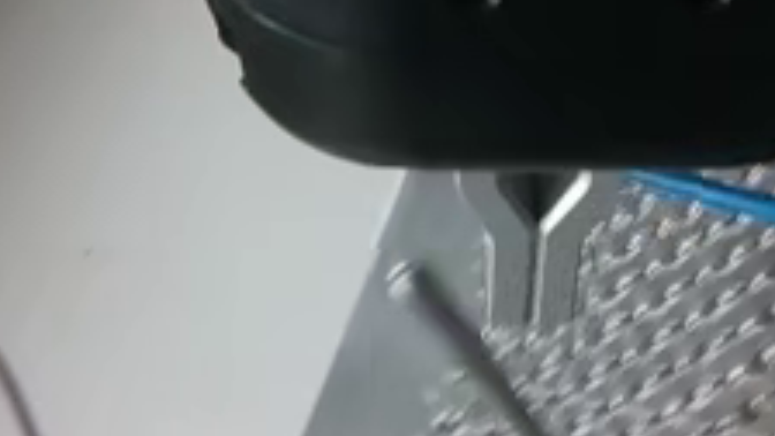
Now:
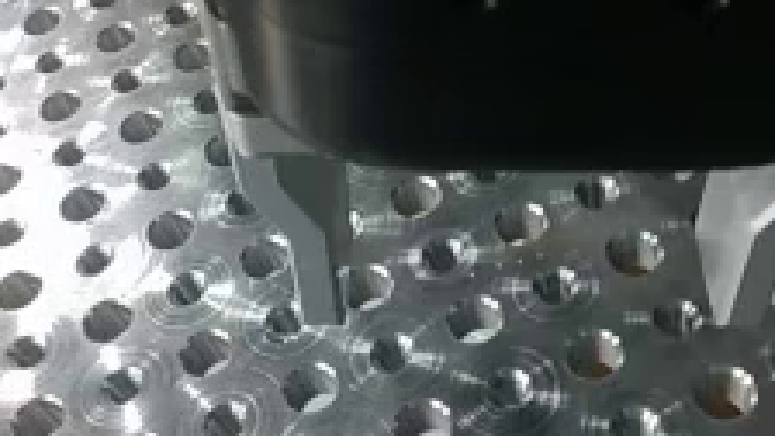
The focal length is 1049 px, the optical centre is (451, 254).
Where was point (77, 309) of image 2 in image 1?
out of view
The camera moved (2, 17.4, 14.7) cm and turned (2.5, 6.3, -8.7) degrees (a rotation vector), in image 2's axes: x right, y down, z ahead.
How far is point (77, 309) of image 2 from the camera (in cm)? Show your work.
In image 1: out of view, so can't triangulate
Depth by eye ≈ 18.3 cm
